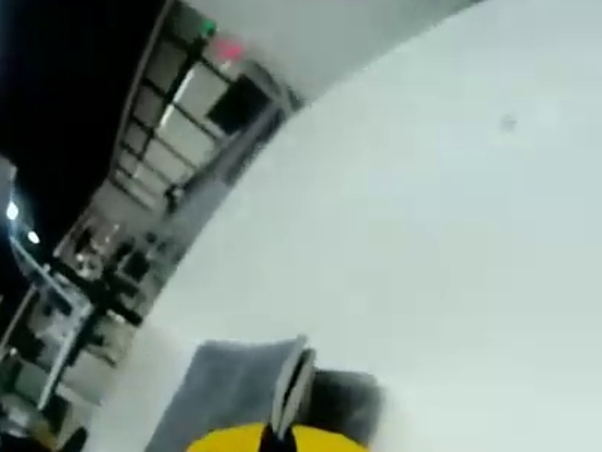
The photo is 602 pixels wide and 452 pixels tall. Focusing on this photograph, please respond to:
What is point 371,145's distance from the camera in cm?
35.1

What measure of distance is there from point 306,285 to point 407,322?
0.355 feet

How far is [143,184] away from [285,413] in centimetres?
639.9

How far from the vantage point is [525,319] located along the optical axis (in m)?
0.103

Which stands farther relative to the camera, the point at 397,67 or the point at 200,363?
the point at 397,67

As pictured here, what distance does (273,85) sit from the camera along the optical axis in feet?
8.216

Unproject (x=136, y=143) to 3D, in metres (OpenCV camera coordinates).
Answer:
(-2.820, -1.559, 4.894)

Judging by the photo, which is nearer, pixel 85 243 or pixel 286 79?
pixel 286 79

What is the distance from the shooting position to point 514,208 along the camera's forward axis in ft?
0.478

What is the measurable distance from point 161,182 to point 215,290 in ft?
18.975

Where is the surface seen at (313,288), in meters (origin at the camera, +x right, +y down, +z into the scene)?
(0.010, 0.047, 0.236)

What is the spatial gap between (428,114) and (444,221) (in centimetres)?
17.3

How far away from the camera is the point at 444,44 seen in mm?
442

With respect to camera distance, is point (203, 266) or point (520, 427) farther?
point (203, 266)

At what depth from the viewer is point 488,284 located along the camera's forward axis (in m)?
0.130

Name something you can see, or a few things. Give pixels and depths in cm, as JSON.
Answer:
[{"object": "folded grey towel", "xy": [236, 379], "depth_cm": 19.4}]

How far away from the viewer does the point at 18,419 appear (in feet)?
8.880

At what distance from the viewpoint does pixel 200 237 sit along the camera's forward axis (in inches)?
29.08
